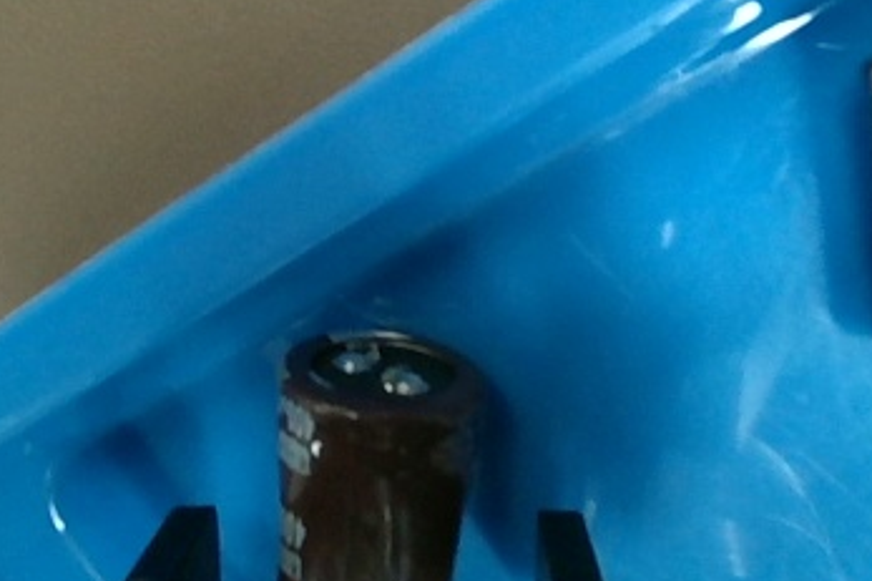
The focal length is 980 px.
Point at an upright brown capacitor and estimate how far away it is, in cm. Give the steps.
Position in the image: (378, 469)
Edge pixels: (282, 549), (452, 564)
Size in pixels = sqrt((452 - 282)**2 + (564 - 549)**2) = 171 px
Actual size ~ 2.4 cm
Distance = focal length * actual size / size in pixels = 980 * 2.4 / 171 = 13.8 cm
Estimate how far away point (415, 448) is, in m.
0.13
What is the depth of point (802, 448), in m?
0.15
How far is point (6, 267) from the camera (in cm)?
16.6
